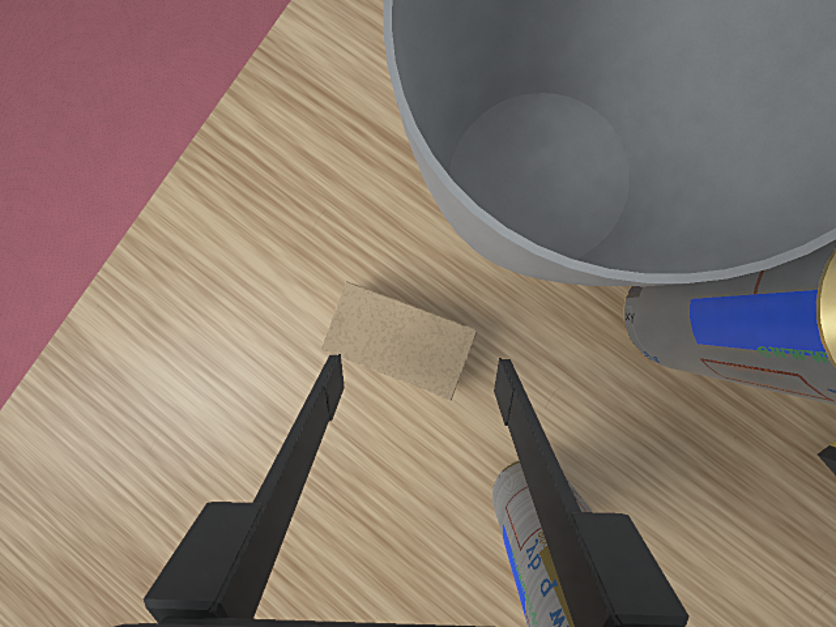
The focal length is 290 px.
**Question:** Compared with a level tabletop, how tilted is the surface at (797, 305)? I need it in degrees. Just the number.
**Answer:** 90

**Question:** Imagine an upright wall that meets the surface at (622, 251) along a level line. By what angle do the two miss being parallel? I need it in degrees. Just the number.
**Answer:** 14

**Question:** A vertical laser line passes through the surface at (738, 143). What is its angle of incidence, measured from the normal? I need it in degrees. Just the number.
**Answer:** 79

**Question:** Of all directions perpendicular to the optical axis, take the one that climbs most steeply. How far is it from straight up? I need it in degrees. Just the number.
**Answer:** 86

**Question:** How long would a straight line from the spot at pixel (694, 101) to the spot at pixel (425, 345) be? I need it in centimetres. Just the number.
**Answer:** 19.7

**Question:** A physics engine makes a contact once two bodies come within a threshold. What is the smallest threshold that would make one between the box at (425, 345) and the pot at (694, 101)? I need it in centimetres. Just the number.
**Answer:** 4.0

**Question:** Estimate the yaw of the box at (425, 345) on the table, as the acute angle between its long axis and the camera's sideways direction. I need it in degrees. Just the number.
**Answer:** 20

